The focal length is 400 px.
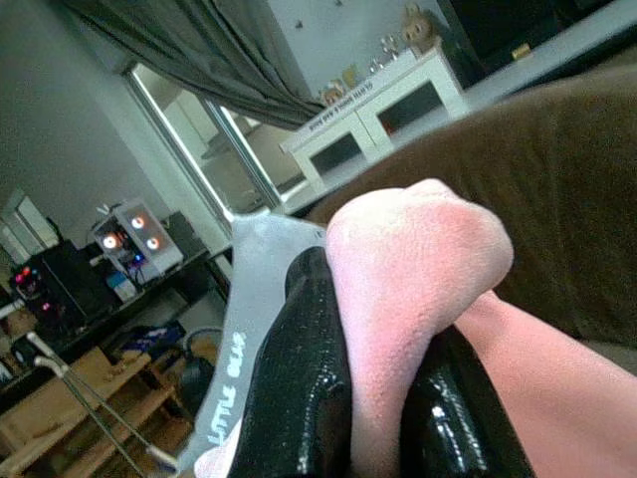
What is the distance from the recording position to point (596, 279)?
45.4 centimetres

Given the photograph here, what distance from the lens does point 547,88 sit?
0.532m

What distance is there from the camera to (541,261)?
517 millimetres

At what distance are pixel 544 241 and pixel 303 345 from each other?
0.532 meters

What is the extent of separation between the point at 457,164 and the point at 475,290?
0.584 m

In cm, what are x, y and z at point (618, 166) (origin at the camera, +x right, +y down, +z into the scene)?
(30.1, -7.1, 40.4)

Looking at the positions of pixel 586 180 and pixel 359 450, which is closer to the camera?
pixel 359 450

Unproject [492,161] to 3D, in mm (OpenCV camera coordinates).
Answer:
(241, -105, 562)

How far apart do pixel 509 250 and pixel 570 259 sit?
49.2 cm

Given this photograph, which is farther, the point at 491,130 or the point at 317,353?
the point at 491,130

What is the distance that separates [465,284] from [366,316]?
0.017 m

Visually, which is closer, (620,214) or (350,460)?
(350,460)

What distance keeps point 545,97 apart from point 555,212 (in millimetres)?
154

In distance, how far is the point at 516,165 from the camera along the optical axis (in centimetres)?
53.2

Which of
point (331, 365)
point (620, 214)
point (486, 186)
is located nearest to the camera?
point (331, 365)

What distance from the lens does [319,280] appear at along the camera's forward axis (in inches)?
2.85

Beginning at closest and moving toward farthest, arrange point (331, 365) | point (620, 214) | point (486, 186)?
point (331, 365), point (620, 214), point (486, 186)

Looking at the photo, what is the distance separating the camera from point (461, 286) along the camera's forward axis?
6.3 cm

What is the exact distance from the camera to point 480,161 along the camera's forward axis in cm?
57.7

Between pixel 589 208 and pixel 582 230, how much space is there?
0.094 ft

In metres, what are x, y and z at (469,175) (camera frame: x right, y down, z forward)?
(0.220, -0.089, 0.589)

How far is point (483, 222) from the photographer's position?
0.067 m

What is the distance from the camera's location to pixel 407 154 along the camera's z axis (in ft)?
2.270
